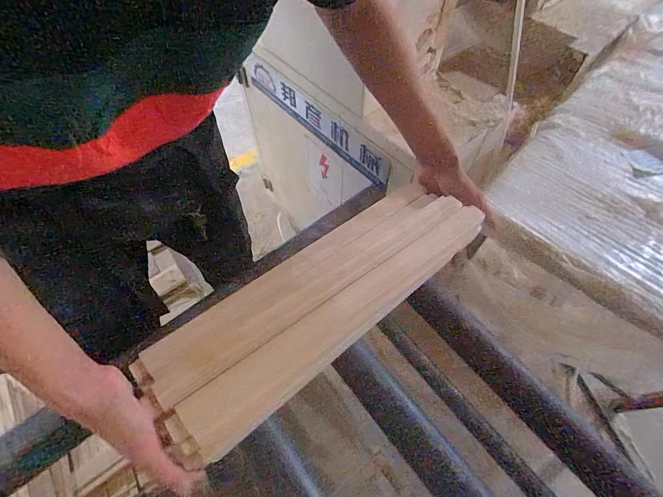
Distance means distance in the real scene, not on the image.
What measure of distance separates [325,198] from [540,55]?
25.99 inches

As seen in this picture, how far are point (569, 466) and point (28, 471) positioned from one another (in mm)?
670

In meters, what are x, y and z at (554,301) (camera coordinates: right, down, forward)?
(0.729, 0.172, 1.118)

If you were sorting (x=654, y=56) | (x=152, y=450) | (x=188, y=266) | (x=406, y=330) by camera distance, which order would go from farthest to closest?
(x=188, y=266) → (x=654, y=56) → (x=406, y=330) → (x=152, y=450)

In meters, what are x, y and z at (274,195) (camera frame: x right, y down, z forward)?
(-0.222, -0.207, 1.325)

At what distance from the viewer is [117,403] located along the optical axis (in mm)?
303

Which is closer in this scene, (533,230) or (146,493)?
(533,230)

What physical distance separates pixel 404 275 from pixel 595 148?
0.482m

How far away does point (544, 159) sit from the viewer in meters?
0.595

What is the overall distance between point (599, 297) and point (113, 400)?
0.602 m

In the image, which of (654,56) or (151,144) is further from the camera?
(654,56)

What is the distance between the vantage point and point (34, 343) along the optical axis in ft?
0.933

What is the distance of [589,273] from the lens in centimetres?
46.7

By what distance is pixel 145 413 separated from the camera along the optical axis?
0.314 metres

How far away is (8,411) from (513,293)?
4.882 feet

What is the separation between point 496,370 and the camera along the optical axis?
1.533ft

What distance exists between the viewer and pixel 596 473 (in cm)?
41.1

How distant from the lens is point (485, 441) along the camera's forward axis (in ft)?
1.428

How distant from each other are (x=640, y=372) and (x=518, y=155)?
80.1 cm

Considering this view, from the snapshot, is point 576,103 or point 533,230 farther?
point 576,103

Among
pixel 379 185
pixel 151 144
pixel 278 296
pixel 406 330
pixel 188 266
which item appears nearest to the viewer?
pixel 151 144

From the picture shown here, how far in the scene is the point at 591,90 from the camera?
745 millimetres

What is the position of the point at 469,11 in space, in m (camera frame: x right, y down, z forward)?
(0.375, -0.646, 0.929)
